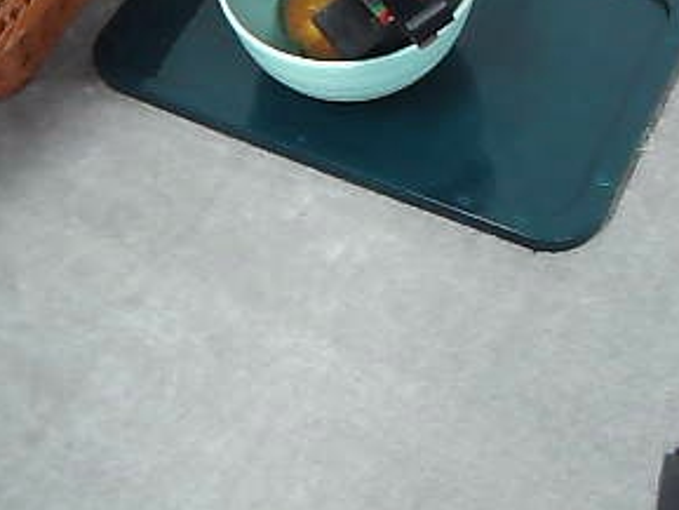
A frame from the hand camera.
Prompt: How far does the camera sit from the spot at pixel (10, 212)? [mm] No need to be exact.
Response: 489 mm

Prompt: I'd like the distance from the camera to the spot at pixel (182, 203). [mm] No need to be exact.
Response: 485 mm

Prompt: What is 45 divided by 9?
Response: It's 5.

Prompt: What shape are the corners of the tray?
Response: The tray's corners are rounded.

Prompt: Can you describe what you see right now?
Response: I see a mottled grey surface with a dark teal tray on it, a light bowl holding a yellowish-orange round item and a black object, and part of something brown in the top-left corner.

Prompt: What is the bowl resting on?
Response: The bowl is resting on a dark teal tray.

